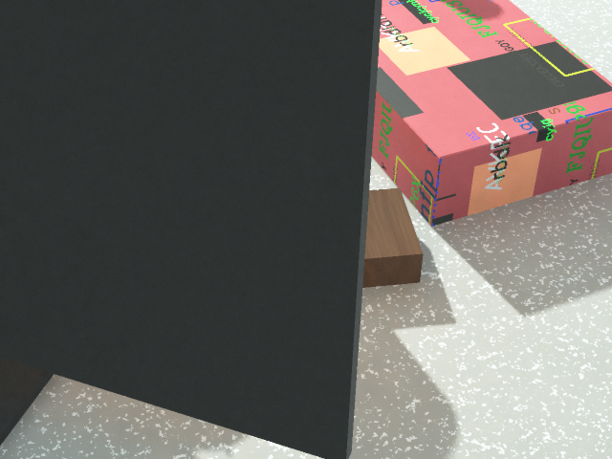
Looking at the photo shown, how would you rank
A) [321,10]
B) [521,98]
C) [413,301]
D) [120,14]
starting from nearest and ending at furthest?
[321,10], [120,14], [413,301], [521,98]

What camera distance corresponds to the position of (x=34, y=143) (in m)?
0.425

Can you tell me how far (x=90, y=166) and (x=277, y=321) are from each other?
0.098 metres

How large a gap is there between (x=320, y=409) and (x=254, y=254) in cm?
8.5

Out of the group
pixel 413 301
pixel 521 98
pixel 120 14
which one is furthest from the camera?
pixel 521 98

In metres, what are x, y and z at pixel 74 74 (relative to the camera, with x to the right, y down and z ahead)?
(-0.085, -0.057, 0.395)

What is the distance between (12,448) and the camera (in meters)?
0.574

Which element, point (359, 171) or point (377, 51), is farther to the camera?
point (359, 171)

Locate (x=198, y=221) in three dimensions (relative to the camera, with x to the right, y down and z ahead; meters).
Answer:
(-0.042, -0.003, 0.418)

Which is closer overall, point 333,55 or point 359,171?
point 333,55

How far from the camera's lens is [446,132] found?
70.5 centimetres

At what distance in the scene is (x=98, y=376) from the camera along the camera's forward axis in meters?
0.506

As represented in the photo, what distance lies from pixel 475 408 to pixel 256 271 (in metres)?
0.227

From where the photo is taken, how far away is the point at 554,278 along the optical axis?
0.684 meters

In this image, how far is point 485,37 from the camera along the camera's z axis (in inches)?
31.51

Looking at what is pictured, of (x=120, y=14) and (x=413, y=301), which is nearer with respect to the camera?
(x=120, y=14)

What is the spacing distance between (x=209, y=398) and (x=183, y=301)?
58 mm

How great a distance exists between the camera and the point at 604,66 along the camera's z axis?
883 mm

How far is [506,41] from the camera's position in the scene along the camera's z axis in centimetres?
79.7

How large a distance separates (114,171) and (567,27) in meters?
0.615

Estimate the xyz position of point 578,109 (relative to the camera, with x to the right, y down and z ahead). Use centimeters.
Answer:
(18.5, -8.2, 72.8)

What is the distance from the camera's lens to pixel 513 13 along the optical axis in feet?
2.721

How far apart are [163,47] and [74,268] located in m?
0.132
